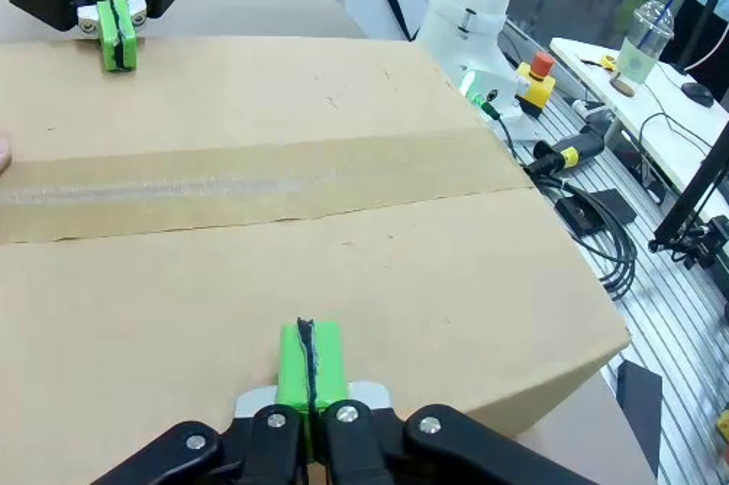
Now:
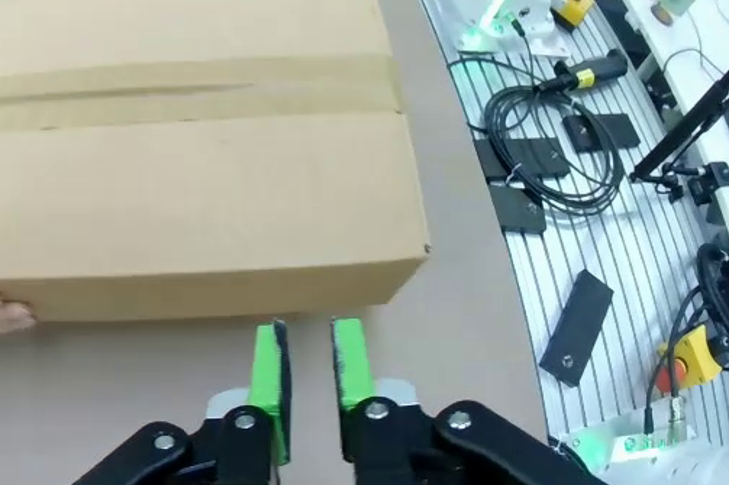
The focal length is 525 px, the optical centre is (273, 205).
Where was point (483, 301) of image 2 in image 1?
[579, 411]
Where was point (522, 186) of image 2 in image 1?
hidden
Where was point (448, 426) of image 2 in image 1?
on the gripper
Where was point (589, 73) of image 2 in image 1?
[572, 150]
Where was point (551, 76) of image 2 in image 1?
[530, 160]
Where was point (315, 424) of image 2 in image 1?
out of view
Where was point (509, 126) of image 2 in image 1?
hidden
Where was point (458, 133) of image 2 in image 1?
hidden
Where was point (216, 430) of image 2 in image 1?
on the gripper
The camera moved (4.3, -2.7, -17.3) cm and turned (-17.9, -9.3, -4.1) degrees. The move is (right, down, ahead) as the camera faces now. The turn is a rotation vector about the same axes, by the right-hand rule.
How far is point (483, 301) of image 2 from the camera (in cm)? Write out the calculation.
Same point in image 1: (579, 411)
Lens distortion: too large to triangulate
Estimated depth ≈ 44.7 cm
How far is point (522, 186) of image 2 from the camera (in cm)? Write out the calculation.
Same point in image 1: hidden, so can't triangulate
Estimated depth ≈ 66.2 cm
